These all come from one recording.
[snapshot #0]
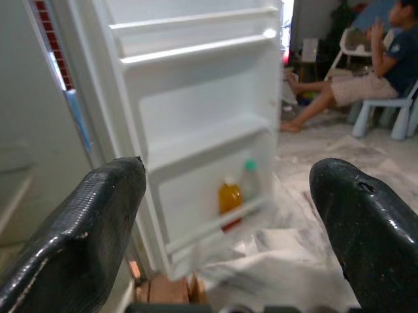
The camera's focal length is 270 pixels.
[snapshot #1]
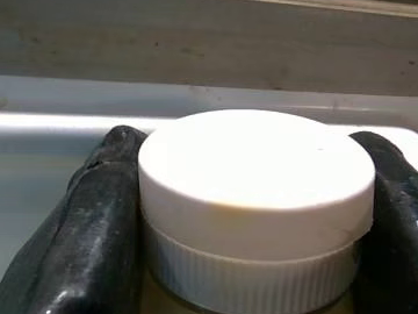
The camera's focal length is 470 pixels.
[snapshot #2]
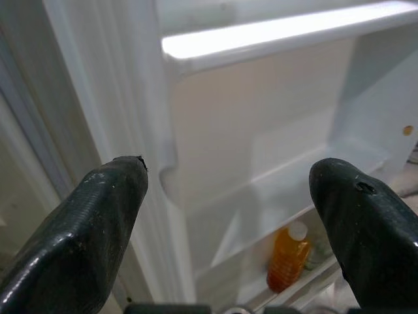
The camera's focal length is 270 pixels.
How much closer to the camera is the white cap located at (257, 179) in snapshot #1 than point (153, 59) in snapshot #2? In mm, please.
48
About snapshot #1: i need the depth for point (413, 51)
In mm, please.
161
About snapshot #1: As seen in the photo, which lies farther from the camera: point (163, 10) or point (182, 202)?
point (163, 10)
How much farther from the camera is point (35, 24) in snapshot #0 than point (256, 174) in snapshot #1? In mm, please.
306
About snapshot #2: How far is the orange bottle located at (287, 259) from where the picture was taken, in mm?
467
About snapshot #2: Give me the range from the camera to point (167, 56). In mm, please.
132
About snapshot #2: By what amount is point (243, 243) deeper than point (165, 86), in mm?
162
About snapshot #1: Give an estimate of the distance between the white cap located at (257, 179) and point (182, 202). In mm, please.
11
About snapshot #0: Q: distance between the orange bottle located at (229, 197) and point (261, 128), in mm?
191
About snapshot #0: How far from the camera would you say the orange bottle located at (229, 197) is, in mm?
667
